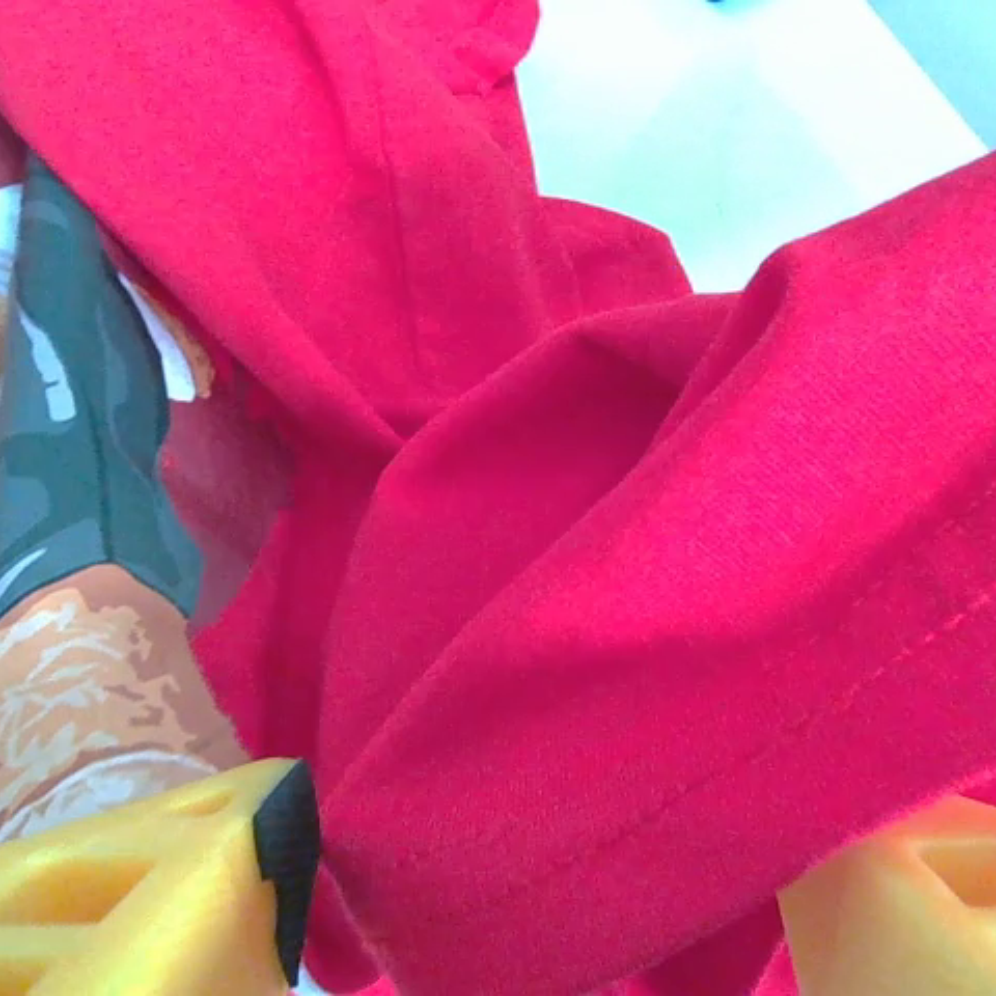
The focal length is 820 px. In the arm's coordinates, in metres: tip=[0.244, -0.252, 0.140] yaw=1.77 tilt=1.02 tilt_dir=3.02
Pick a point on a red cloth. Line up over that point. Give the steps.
Red cloth: pixel (654, 586)
Spot straight below the gripper: (541, 800)
Gap right in the picture: about -0.004 m
Gap up in the picture: about 0.014 m
Picture right, in the arm's axes = (cos(yaw), sin(yaw)) = (cos(1.77), sin(1.77)) = (-0.198, 0.980)
Picture up, in the arm's axes = (-sin(yaw), cos(yaw)) = (-0.980, -0.198)
Move = gap right * picture right + gap up * picture up = -0.004 * (-0.198, 0.980) + 0.014 * (-0.980, -0.198) = (-0.013, -0.007) m
Target = tip + move = (0.244, -0.252) + (-0.013, -0.007) = (0.231, -0.259) m
Length of the move = sqrt((-0.013)^2 + (-0.007)^2) = 0.015 m
Lined up already (within 0.02 m)? 0.015 < 0.02, so yes
